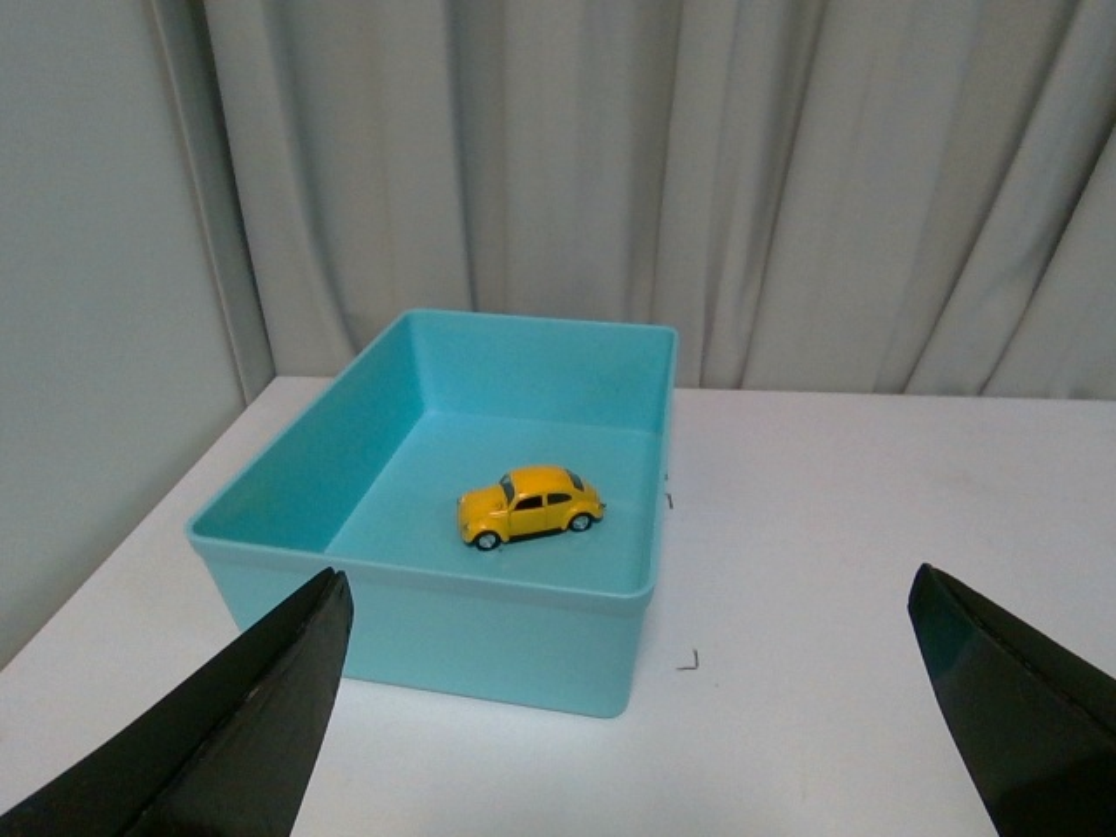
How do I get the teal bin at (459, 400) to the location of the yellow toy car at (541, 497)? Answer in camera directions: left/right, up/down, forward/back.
Right: 0.078 m, down: 0.072 m and back: 0.158 m.
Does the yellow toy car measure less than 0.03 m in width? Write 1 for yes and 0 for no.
0
